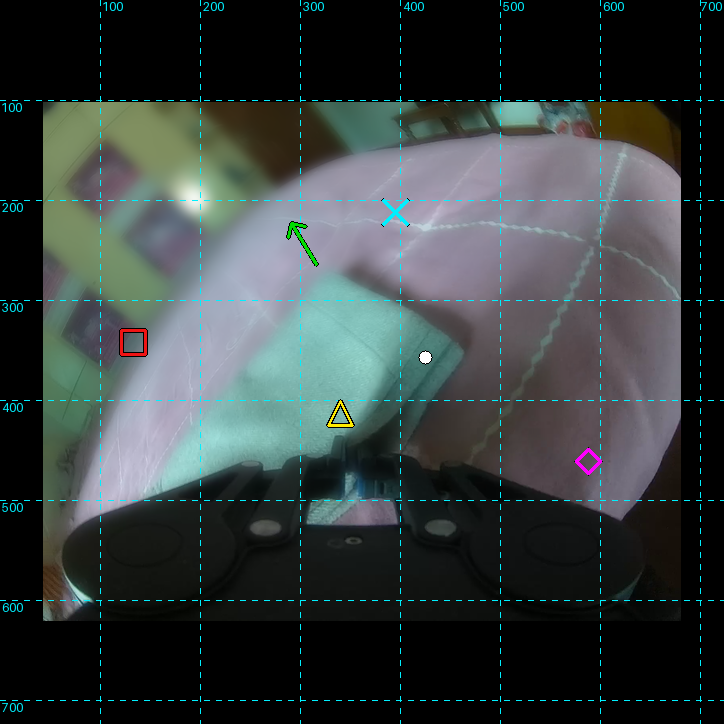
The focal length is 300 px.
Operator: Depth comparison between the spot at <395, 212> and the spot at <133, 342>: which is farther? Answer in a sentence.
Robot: Ranking the spot at <395, 212> and the spot at <133, 342> by depth, the farther comes out as the spot at <133, 342>.
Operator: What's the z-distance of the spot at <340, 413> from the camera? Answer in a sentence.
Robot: The camera sees the spot at <340, 413> at a depth of 0.141 meters.
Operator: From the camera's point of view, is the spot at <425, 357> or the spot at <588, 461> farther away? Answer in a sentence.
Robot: Checking the spot at <588, 461> against the spot at <425, 357>, the farther from the camera turns out to be the spot at <425, 357>.
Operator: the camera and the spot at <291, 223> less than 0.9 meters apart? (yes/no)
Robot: Yes
